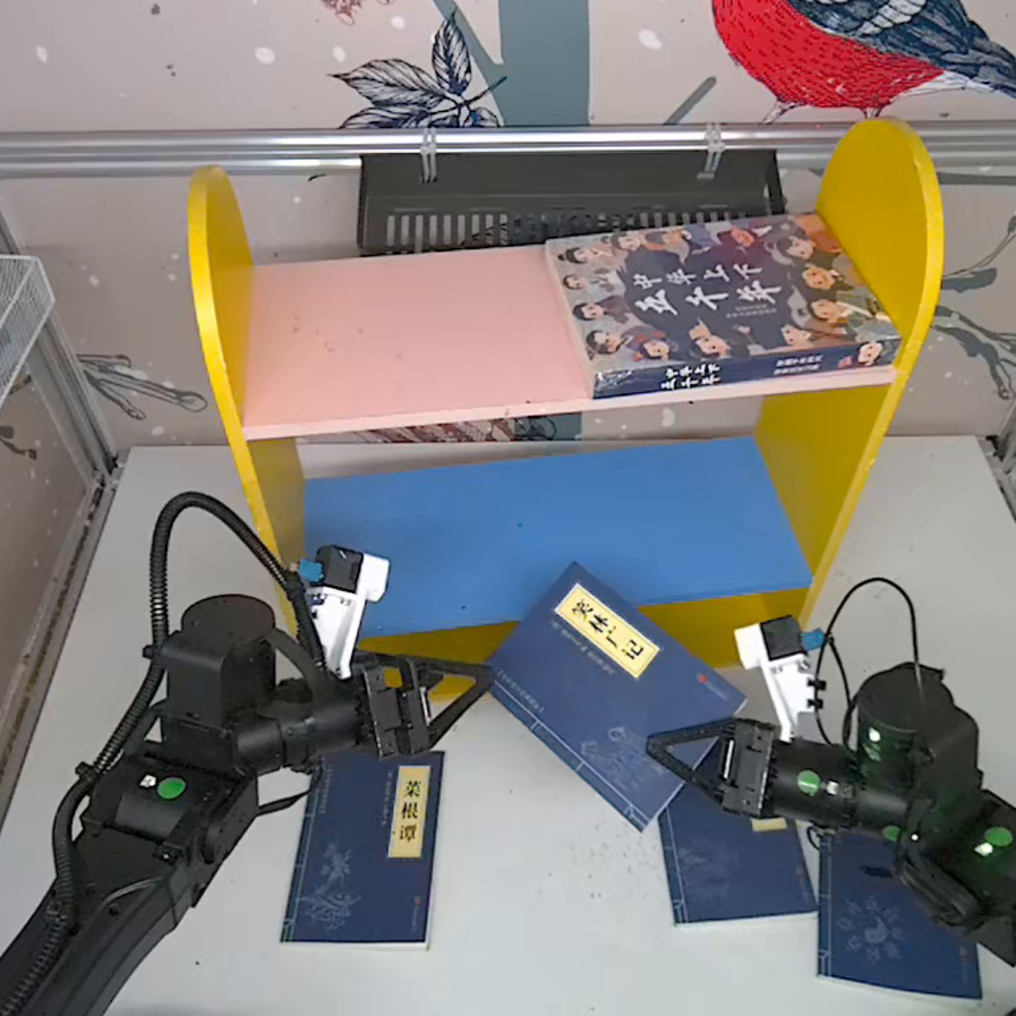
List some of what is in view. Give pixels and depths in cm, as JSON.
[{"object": "colourful portrait cover book", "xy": [740, 301], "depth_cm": 73.4}, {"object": "black mesh tray", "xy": [470, 202], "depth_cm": 96.2}, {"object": "aluminium horizontal frame bar", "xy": [593, 151], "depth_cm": 95.8}]
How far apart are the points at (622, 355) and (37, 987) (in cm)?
52.0
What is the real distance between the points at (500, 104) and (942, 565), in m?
0.707
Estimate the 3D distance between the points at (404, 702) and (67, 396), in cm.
75.2
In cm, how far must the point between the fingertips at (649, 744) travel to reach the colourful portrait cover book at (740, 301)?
34.9
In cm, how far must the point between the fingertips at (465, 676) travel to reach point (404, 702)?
10.0
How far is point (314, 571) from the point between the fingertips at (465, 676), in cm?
14.4
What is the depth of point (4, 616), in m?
1.118
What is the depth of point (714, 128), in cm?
92.2
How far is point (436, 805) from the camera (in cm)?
91.4
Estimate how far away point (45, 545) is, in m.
1.179
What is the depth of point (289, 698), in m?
0.646
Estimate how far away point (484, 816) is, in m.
0.910
